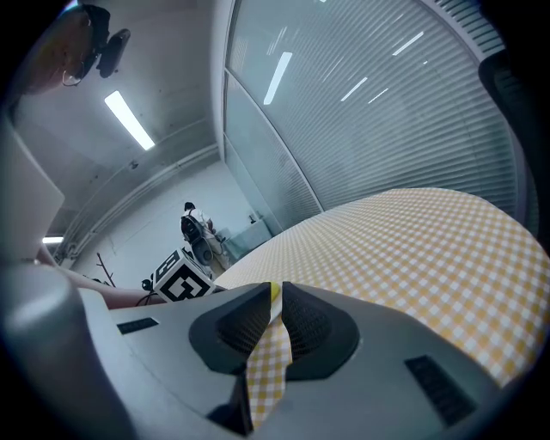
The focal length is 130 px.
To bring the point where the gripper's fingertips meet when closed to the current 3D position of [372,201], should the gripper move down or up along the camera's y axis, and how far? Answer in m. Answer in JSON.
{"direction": "up", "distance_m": 0.123}

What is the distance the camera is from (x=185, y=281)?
14.5cm

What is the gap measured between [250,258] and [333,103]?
2.938ft

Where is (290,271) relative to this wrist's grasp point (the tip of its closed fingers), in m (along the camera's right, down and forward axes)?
(0.049, 0.092, 0.236)

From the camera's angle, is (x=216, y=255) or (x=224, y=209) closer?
(x=216, y=255)

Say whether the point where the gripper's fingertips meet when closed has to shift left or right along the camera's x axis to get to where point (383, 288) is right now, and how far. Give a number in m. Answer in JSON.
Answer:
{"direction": "right", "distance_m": 0.163}

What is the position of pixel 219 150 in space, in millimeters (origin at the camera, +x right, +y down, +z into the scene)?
(-1281, -1567, 2629)

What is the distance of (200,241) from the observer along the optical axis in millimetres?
1874

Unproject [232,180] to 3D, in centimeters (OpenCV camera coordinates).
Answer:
(-105.9, -94.4, 302.0)

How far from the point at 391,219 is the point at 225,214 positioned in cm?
309.0

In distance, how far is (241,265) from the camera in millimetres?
655

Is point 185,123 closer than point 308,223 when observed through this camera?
No

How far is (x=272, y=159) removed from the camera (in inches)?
46.24

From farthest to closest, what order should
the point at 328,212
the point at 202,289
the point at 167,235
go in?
the point at 167,235 > the point at 328,212 > the point at 202,289

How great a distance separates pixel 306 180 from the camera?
94.8cm

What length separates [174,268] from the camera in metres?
0.141

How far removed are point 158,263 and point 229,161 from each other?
9.632 feet

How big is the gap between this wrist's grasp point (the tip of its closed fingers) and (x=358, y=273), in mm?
187

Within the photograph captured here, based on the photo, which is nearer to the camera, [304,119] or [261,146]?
[304,119]

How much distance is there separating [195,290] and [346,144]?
77.4 centimetres

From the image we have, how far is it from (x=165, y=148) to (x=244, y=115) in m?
2.426

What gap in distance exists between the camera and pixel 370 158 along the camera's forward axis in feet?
1.602

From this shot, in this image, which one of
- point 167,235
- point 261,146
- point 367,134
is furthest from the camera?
point 167,235

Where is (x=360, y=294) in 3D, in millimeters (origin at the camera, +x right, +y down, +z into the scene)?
(129, 114, 162)

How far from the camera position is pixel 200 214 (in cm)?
200.3

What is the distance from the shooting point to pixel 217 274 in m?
2.079

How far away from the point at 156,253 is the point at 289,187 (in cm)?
341.1
